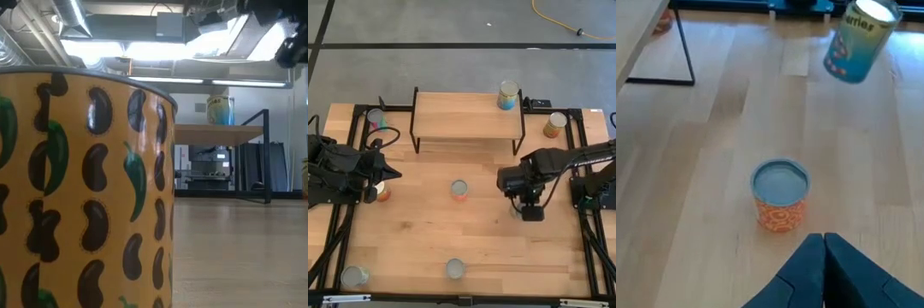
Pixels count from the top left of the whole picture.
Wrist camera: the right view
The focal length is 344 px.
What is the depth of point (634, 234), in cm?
40.0
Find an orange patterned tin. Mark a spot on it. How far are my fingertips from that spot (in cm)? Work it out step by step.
Where the fingertips would meet: pixel (821, 248), depth ≈ 11.0 cm
Orange patterned tin: pixel (780, 194), depth ≈ 37.5 cm
Ahead = object depth − fingertip depth = 37.5 − 11.0 = 26.5 cm
Right of the fingertips ≈ -2.0 cm
Down from the fingertips ≈ -1.3 cm
Straight-line distance = √(ahead² + right² + down²) = √(26.5² + (-2.0)² + (-1.3)²) = 26.6 cm
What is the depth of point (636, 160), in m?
0.462
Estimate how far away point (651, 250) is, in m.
0.389
